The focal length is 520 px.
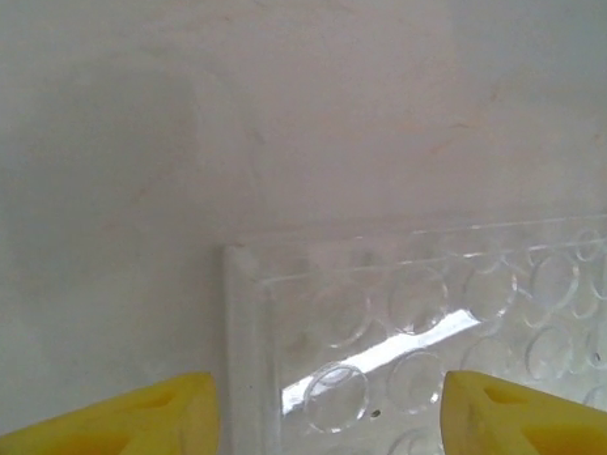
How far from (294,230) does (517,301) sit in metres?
0.078

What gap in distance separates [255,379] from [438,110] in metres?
0.087

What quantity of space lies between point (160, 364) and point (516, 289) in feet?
0.350

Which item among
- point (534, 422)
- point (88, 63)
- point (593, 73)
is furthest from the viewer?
point (593, 73)

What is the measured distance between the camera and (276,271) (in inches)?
5.24

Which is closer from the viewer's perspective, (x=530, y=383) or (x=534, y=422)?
(x=534, y=422)

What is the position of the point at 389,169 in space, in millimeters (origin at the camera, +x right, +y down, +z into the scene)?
(23, -16, 137)

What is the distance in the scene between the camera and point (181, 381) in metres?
0.088

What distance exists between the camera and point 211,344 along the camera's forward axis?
0.132m

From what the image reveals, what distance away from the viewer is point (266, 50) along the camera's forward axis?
4.78 inches

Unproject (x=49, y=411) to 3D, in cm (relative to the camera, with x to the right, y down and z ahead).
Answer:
(-5.9, 4.3, 12.2)

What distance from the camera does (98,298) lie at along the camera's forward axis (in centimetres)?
12.1

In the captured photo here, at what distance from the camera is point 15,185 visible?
111 mm

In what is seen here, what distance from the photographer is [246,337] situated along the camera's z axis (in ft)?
0.440

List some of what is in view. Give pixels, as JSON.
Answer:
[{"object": "clear rack", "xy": [478, 327]}]

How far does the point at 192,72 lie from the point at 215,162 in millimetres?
21

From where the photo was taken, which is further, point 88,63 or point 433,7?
point 433,7

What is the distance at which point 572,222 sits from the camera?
16.1cm
